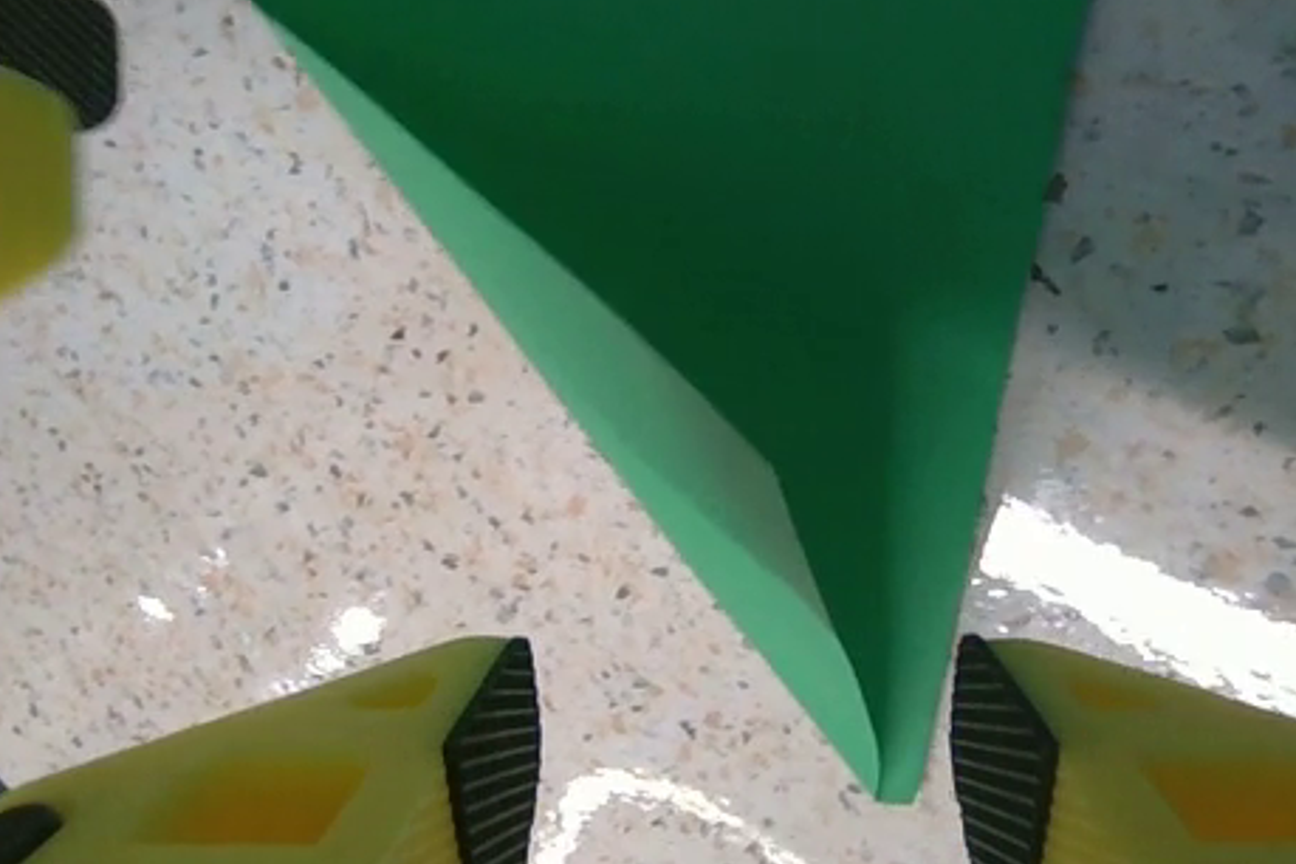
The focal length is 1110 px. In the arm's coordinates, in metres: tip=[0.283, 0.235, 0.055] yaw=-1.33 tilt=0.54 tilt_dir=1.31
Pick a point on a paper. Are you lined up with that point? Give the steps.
Paper: pixel (727, 18)
Where the gripper would land: (923, 500)
Error right in the image ≈ -0.024 m
Error up in the image ≈ 0.056 m
Image right, in the arm's axes = (cos(yaw), sin(yaw)) = (cos(-1.33), sin(-1.33)) = (0.238, -0.971)
Image up, in the arm's axes = (-sin(yaw), cos(yaw)) = (0.971, 0.238)
Move = error right · image right + error up · image up = -0.024 · (0.238, -0.971) + 0.056 · (0.971, 0.238) = (0.049, 0.037) m
New position = tip + move = (0.283, 0.235) + (0.049, 0.037) = (0.332, 0.272) m
Length of the move = √(0.049² + 0.037²) = 0.061 m
Lined up (within 0.02 m)? 0.061 ≥ 0.02, so no
